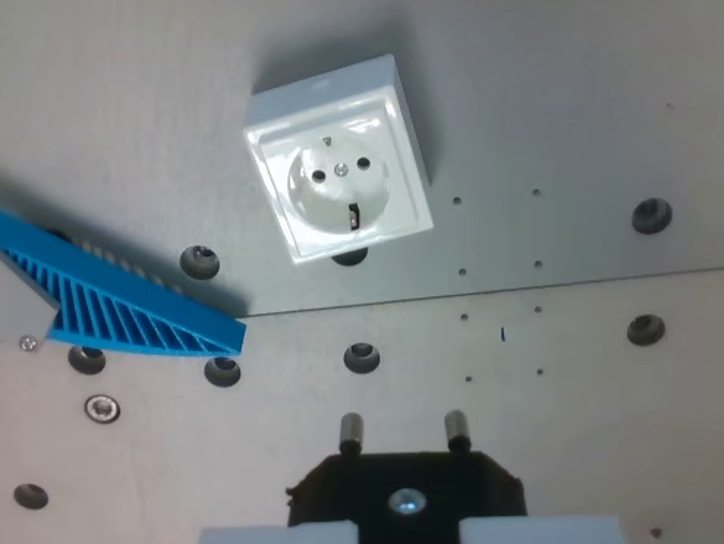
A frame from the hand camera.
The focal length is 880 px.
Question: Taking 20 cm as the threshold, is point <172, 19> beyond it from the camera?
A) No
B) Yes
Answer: B) Yes

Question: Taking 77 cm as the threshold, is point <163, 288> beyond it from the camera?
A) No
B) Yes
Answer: A) No

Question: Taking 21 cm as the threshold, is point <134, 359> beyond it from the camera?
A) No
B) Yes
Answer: B) Yes

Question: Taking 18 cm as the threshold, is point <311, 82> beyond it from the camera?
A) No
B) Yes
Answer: B) Yes

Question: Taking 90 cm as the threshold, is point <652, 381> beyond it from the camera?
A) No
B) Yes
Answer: A) No

